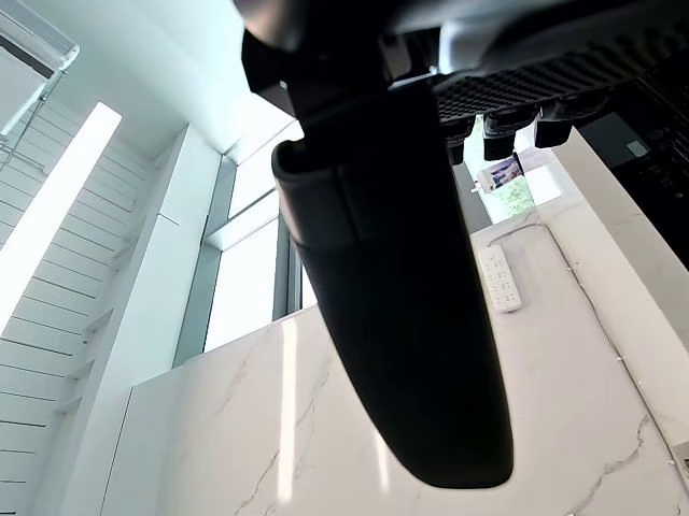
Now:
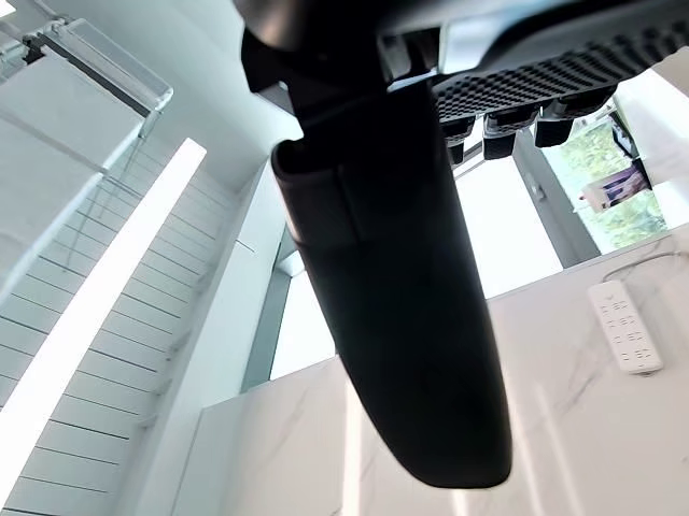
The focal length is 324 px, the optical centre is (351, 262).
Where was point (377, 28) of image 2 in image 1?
on the gripper
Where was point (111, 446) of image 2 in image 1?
[26, 435]
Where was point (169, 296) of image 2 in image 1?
[83, 276]
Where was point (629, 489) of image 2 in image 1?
hidden
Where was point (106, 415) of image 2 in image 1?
[21, 403]
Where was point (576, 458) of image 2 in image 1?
hidden
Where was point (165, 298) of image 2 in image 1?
[78, 278]
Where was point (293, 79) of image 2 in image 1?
on the gripper
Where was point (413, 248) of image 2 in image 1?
on the gripper
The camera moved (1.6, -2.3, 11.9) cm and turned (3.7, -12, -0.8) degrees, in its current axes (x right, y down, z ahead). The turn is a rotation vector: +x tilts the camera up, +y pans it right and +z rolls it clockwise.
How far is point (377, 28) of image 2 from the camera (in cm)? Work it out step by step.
In image 1: it moves with the camera, so can't triangulate
Depth by eye ≈ 4.5 cm
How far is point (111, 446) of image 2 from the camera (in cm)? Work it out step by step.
In image 1: (26, 435)
Lens distortion: too large to triangulate
Depth by eye ≈ 173.9 cm
